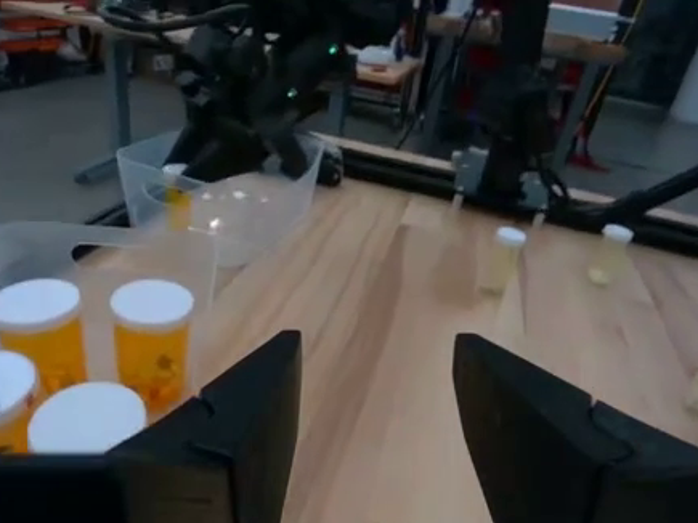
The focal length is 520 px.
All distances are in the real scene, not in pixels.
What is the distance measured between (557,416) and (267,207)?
0.44 m

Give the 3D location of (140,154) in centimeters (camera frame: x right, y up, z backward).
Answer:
(-19.5, 9.9, -48.1)

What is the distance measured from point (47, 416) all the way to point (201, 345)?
0.531 feet

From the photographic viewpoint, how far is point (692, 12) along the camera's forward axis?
185.99 inches

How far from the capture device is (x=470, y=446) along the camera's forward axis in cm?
9.6

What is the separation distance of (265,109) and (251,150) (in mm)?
38

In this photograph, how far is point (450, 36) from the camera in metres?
2.31

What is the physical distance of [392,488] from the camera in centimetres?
29.5

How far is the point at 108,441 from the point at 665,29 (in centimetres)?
598.0

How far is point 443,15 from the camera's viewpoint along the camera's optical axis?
2.32 meters

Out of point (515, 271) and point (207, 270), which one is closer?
point (207, 270)

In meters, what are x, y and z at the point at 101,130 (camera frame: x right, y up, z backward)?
(-1.646, 0.871, -3.429)

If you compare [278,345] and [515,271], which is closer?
[278,345]

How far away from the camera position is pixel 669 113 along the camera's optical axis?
5187 millimetres

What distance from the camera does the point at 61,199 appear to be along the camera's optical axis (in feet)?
8.25

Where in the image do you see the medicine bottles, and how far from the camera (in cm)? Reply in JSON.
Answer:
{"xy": [153, 345], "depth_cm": 28.7}

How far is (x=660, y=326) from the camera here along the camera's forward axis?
498 mm

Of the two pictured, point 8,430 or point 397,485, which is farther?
point 397,485
